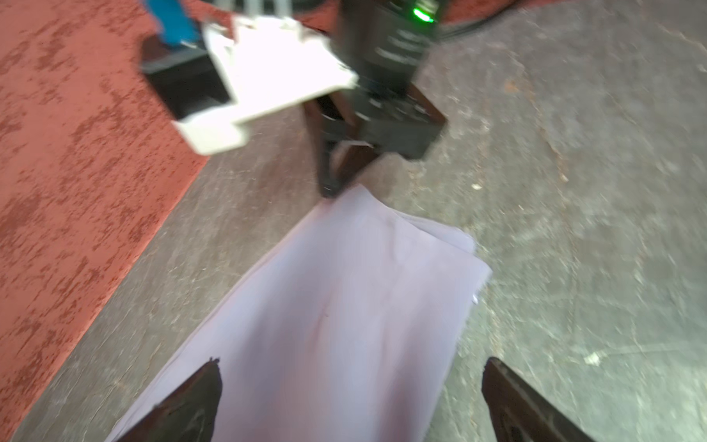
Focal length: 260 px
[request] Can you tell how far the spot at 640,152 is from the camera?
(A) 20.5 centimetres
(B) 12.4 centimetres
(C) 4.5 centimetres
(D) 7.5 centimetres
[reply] (A)
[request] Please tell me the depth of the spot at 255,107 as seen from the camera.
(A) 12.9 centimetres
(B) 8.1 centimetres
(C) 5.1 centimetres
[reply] (A)
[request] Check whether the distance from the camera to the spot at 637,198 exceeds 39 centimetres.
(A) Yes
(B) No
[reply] (B)
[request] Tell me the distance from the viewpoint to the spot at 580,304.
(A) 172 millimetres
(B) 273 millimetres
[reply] (A)
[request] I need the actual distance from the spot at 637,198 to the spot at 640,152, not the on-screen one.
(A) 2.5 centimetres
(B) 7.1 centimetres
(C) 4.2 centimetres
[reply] (C)
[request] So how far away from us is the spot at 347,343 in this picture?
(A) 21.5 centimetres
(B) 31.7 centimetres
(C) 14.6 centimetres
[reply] (A)
